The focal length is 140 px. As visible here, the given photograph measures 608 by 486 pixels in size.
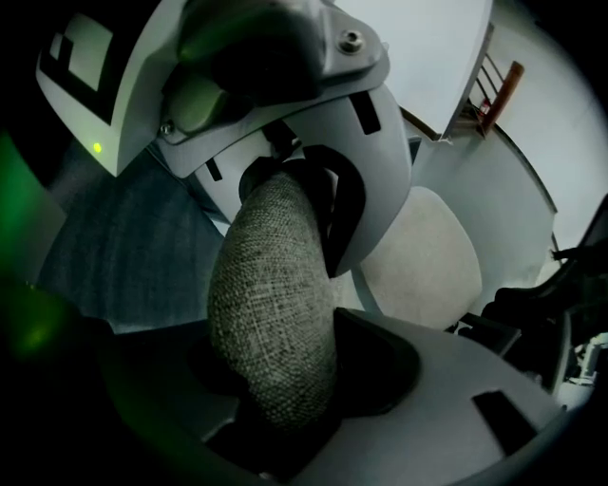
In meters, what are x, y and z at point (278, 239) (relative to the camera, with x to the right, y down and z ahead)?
(-0.012, 0.001, 0.065)

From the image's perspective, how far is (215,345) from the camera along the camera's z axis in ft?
0.153

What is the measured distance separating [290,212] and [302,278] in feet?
0.113

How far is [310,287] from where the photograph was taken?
70 millimetres

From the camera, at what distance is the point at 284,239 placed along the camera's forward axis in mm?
67

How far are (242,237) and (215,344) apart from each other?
1.94 inches

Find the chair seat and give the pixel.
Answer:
(428, 255)

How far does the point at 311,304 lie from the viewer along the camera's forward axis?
0.220ft

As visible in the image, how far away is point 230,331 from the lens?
0.156ft

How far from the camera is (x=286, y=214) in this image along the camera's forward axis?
0.072m

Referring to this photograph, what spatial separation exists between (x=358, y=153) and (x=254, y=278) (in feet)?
0.209

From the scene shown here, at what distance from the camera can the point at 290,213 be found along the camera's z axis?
7.3 cm

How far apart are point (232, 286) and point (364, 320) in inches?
2.68

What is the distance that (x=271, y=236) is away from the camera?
0.064 meters

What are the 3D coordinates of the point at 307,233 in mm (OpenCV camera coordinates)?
(2, -3, 78)
